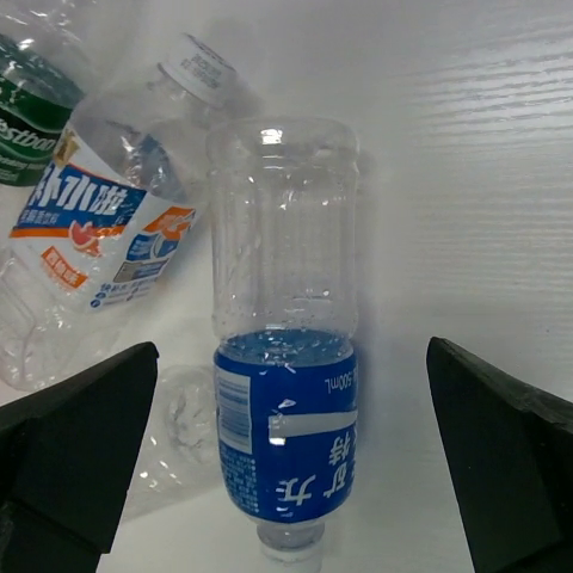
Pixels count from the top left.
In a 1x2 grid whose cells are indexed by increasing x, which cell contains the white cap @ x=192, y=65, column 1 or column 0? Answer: column 0
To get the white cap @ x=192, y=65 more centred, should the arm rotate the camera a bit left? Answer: yes
